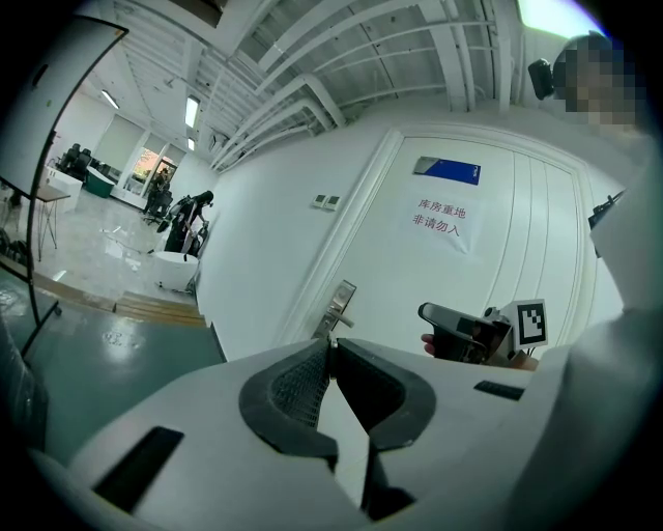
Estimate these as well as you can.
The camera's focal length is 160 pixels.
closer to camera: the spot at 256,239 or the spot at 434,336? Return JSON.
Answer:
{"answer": "spot at 434,336"}
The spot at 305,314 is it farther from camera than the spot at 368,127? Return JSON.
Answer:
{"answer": false}
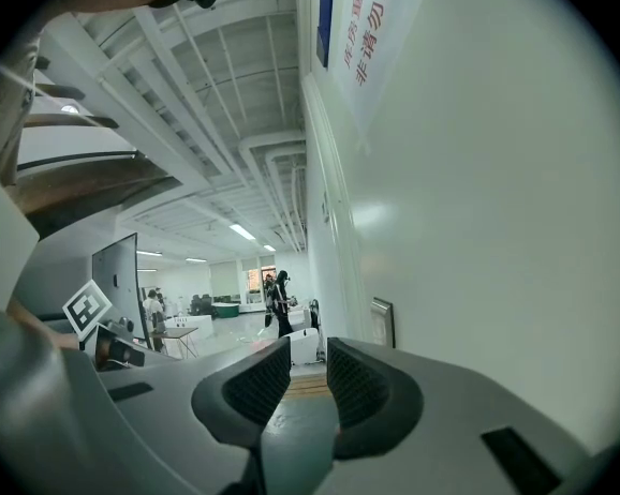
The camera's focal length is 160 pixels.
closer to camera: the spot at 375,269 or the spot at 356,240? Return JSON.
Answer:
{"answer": "spot at 375,269"}
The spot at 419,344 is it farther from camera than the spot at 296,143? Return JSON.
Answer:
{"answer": false}
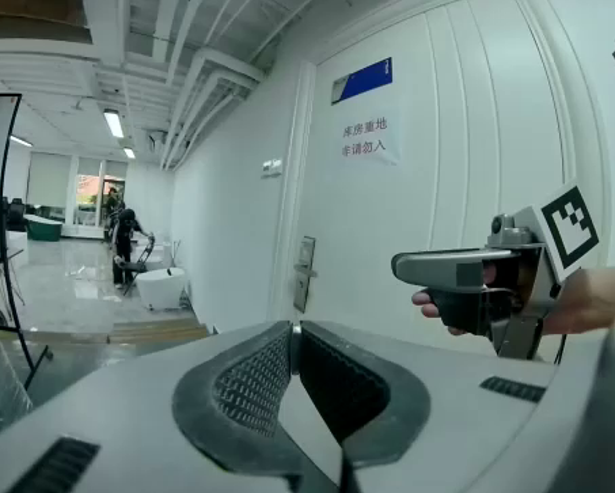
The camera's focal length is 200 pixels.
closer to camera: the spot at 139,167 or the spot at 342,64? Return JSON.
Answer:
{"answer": "spot at 342,64"}
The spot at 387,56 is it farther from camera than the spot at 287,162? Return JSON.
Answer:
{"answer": false}
